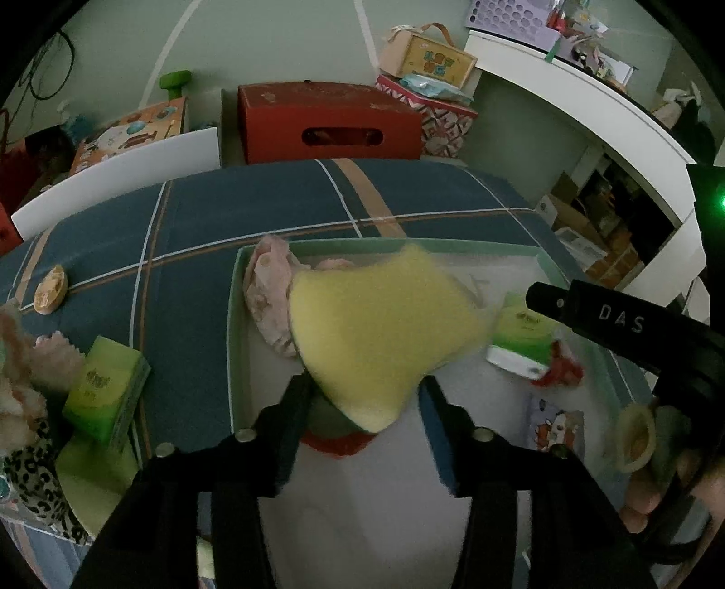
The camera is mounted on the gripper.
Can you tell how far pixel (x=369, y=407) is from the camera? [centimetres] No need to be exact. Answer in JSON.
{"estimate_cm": 11}
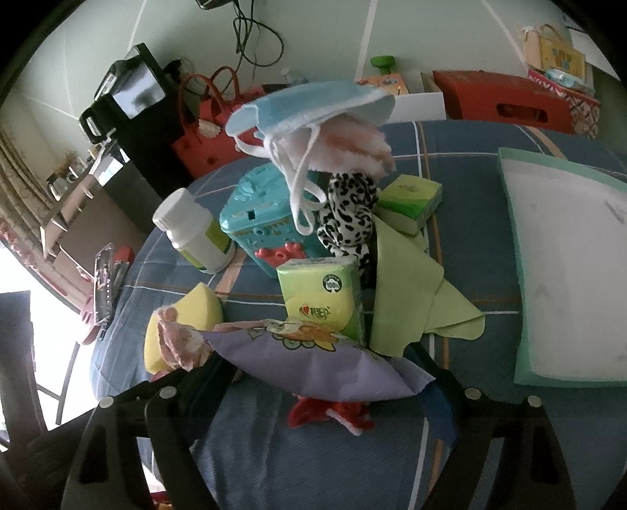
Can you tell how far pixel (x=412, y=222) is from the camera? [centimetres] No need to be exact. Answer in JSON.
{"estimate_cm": 18}
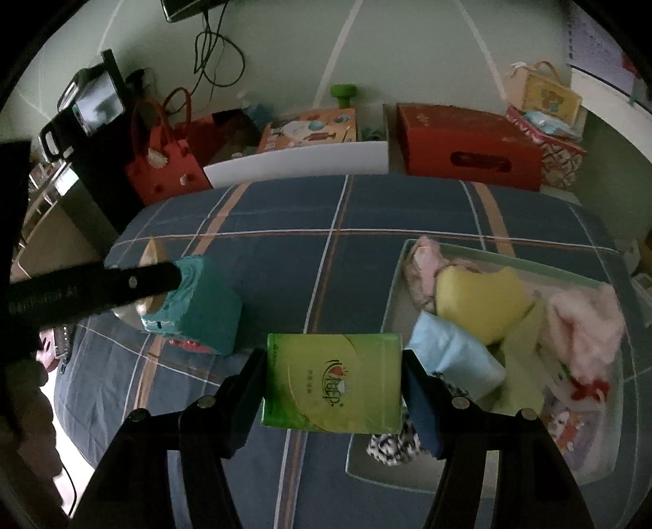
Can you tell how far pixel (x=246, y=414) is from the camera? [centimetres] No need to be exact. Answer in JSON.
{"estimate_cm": 8}
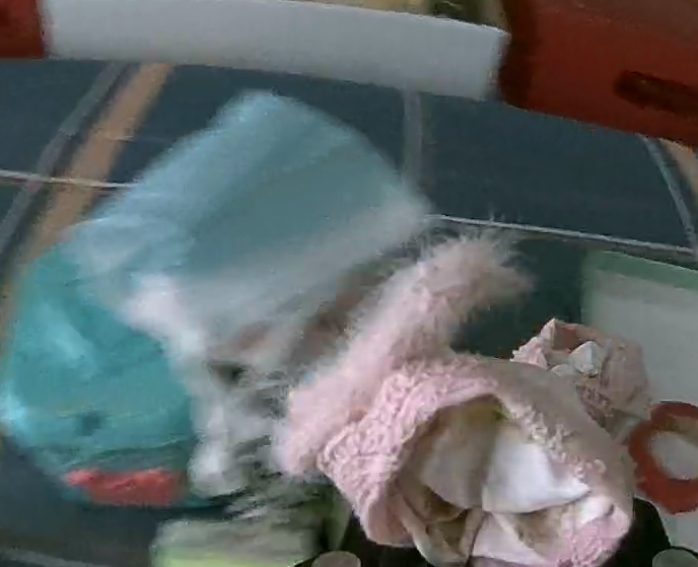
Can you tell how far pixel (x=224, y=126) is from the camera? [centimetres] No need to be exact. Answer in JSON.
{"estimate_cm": 18}
